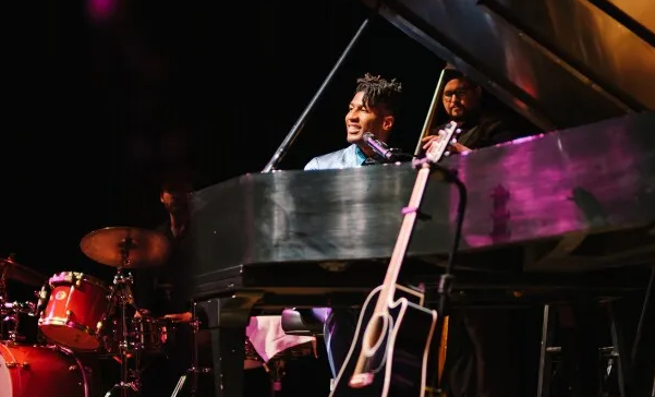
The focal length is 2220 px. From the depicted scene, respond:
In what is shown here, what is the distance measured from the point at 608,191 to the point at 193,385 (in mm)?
6252

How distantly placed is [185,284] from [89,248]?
366cm

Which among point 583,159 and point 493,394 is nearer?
point 583,159

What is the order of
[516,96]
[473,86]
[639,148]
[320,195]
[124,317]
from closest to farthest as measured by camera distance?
[639,148] < [320,195] < [516,96] < [473,86] < [124,317]

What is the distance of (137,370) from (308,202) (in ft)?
16.7

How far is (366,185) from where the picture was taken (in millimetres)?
6472

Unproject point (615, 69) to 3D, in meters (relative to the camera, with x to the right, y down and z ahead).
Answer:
(0.96, -0.43, 7.42)

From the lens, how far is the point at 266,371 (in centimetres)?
1323

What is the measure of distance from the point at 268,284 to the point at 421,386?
3.81ft

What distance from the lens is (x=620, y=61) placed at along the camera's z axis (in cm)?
732

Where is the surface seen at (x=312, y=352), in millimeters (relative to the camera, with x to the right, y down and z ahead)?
(-82, 830, 11950)

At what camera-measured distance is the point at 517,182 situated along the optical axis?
5977mm

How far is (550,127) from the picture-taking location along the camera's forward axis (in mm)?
8025

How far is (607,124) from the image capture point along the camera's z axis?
5647 mm

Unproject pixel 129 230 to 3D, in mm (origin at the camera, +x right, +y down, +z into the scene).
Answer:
(-950, 154, 10633)

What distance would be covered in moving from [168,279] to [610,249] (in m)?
2.57

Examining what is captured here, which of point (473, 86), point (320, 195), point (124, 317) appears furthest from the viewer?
point (124, 317)

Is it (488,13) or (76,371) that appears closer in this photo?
(488,13)

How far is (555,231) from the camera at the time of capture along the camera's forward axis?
19.0 ft

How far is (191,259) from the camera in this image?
23.7ft

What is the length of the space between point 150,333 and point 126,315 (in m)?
0.21

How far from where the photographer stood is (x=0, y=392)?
11.8 m

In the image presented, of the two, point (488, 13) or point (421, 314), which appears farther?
point (488, 13)
